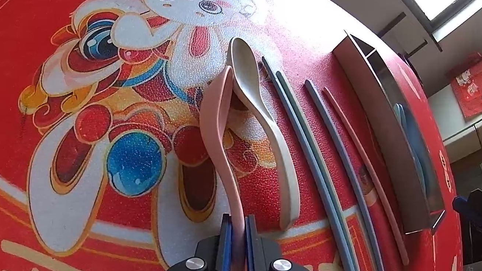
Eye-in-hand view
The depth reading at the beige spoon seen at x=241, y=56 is 0.161m.
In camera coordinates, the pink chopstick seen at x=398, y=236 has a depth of 0.192m.
